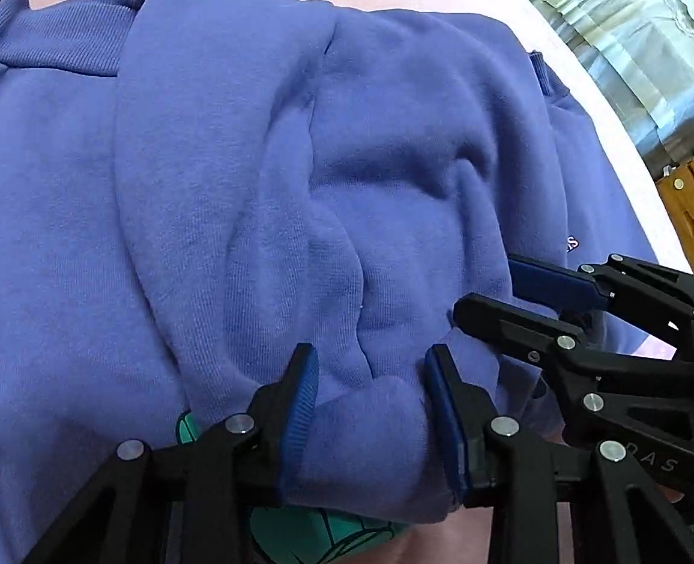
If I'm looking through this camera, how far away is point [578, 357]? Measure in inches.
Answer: 3.9 in
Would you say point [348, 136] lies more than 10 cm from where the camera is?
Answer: Yes
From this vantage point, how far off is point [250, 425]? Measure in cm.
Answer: 7.6 cm
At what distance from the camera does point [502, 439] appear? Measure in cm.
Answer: 7.0 cm
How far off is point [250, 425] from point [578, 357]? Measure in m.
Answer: 0.098 m
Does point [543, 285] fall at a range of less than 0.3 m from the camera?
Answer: Yes
